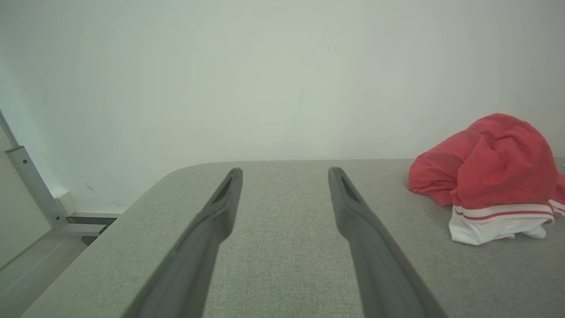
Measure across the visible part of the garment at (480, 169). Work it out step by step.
Real span ≈ 14.8 cm
Edges: (458, 132), (518, 232)
Span in the image = √((518 − 458)² + (232 − 132)²) = 117 px
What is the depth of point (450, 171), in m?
0.309
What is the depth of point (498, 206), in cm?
25.7
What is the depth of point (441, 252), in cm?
25.5
